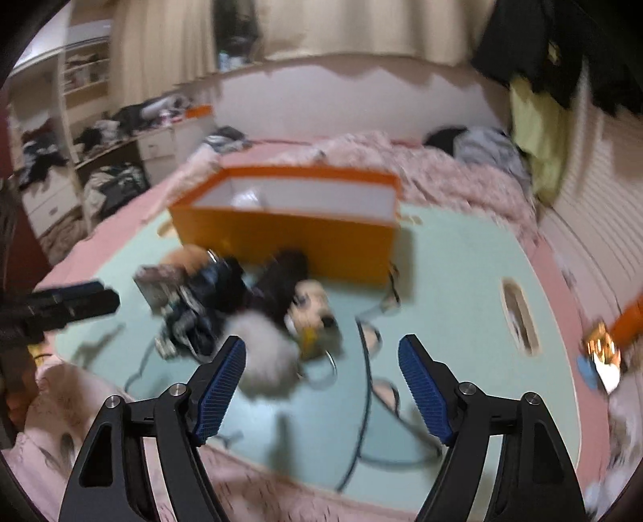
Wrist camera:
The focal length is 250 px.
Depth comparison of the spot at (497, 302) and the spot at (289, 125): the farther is the spot at (289, 125).
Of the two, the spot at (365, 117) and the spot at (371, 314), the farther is the spot at (365, 117).
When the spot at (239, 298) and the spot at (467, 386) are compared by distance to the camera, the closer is the spot at (467, 386).
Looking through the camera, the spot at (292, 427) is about 5 inches away.
